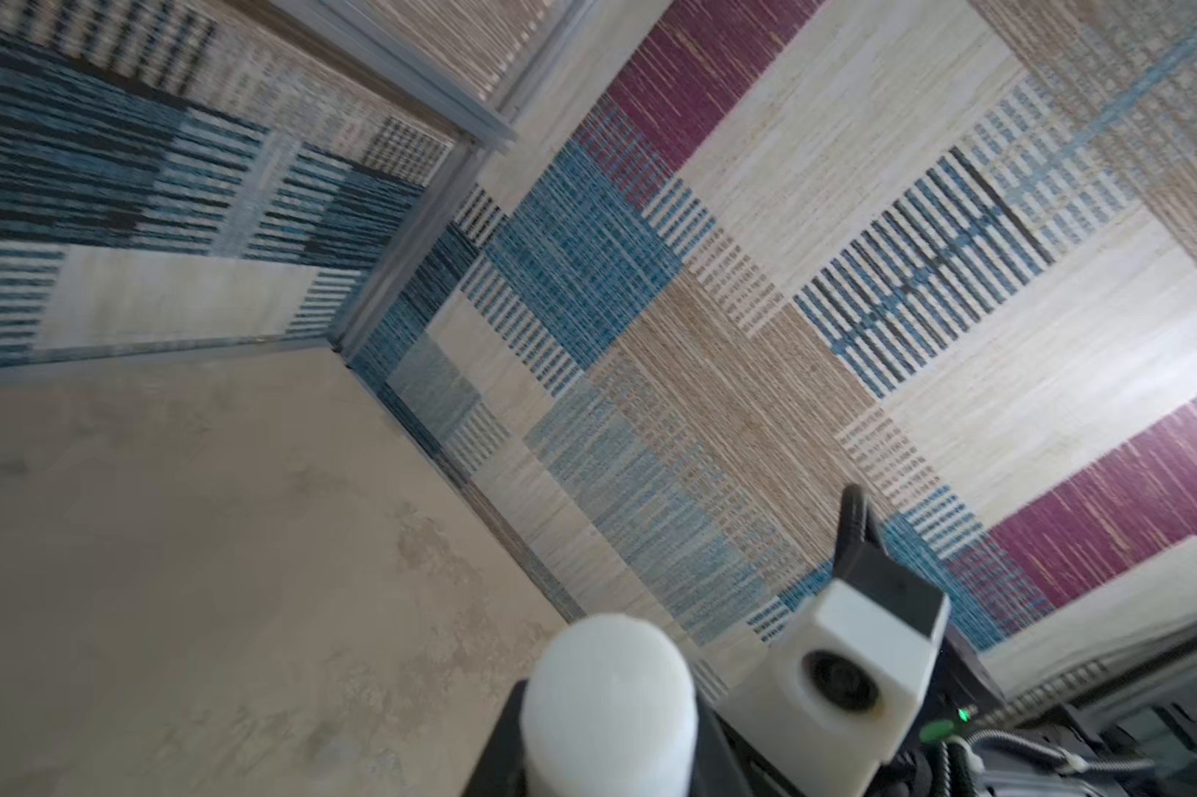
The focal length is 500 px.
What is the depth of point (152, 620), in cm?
37.3
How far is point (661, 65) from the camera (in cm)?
58.8
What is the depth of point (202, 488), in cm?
46.2
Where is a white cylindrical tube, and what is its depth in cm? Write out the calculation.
Location: (608, 719)
Opposite edges: (524, 748), (694, 748)
Apparent size = 694 - 524 = 170 px
Real size ~ 2.2 cm
Distance from the camera = focal length * real size / apparent size = 500 * 2.2 / 170 = 6.5 cm
